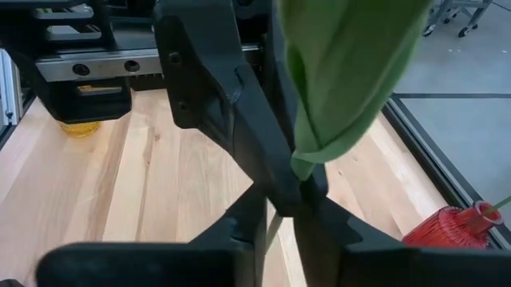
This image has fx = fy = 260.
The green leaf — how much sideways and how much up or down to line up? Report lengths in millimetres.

10 millimeters to the right, then 58 millimeters up

